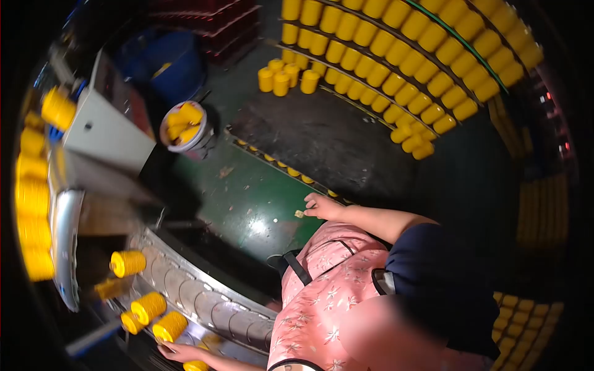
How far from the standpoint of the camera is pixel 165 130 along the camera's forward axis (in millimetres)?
918

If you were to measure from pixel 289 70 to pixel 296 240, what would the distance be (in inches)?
43.34

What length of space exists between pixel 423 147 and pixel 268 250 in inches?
49.11

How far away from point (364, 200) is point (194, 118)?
1.208m

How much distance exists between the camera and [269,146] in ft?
3.348

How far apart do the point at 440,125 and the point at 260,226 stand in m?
1.405

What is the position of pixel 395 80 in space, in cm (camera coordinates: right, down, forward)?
(51.8, -61.2, 88.2)

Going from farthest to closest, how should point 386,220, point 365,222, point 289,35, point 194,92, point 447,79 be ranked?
point 194,92 → point 289,35 → point 447,79 → point 365,222 → point 386,220

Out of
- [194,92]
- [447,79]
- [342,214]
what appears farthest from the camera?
[194,92]

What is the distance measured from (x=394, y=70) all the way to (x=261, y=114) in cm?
81.4

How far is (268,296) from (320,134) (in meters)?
0.889

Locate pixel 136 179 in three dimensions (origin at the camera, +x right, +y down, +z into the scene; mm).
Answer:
(-860, -33, 673)

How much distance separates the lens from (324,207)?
0.484m

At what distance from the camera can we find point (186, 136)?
97.8 cm

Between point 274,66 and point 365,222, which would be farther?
point 274,66

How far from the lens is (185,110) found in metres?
0.953

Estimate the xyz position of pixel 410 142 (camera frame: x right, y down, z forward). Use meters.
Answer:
(0.684, -0.285, 1.088)

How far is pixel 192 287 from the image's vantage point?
530 mm

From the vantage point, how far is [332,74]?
1053 mm

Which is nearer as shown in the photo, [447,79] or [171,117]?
[447,79]

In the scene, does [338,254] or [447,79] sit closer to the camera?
[338,254]

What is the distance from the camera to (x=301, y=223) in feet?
4.301

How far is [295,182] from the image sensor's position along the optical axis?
52.08 inches
